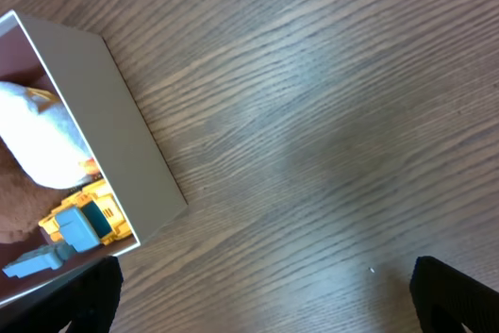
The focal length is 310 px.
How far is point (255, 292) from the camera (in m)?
0.326
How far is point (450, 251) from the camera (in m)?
0.281
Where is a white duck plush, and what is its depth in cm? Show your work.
Pixel: (25, 114)
Edge pixels: (2, 82), (78, 184)
Span in the image = √((78 - 2)² + (184 - 82)²) = 127 px
Actual span ≈ 11.1 cm
Depth = focal length × actual span / span in the image = 310 × 11.1 / 127 = 27.1 cm
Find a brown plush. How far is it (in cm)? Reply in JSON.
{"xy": [7, 202], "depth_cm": 26.9}
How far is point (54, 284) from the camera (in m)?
0.073
